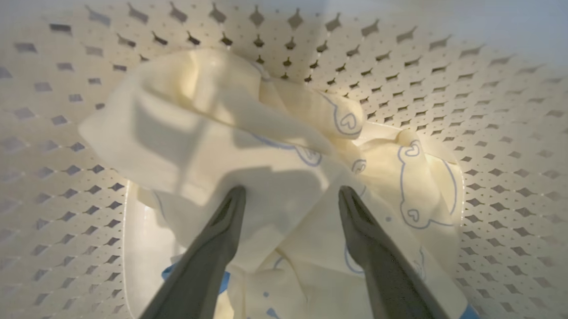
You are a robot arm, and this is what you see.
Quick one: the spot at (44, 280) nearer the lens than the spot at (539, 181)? no
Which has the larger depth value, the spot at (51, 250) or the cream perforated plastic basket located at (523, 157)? spot at (51, 250)
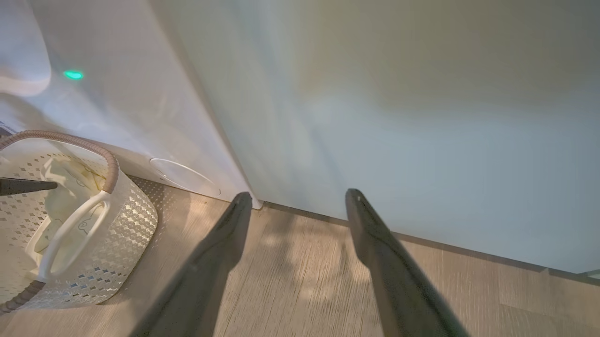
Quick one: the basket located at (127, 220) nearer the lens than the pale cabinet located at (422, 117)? no
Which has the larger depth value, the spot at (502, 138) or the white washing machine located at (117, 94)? white washing machine located at (117, 94)
